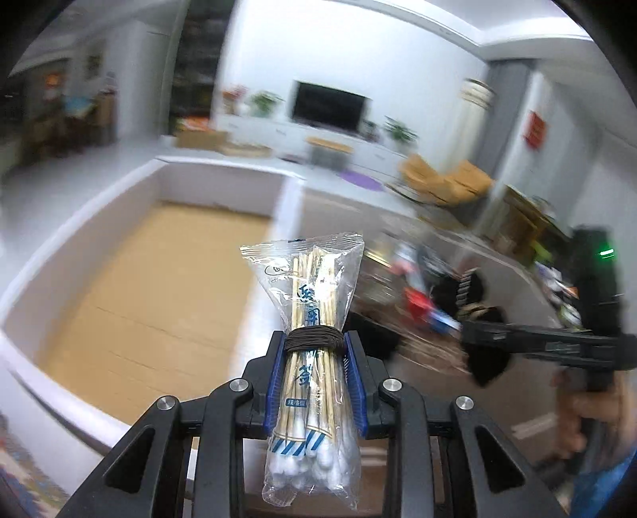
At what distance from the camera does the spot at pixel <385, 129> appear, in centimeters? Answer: Around 257.6 cm
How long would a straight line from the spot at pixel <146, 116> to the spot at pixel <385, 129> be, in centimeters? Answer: Around 353.7 cm
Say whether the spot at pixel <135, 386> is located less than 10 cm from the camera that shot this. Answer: No
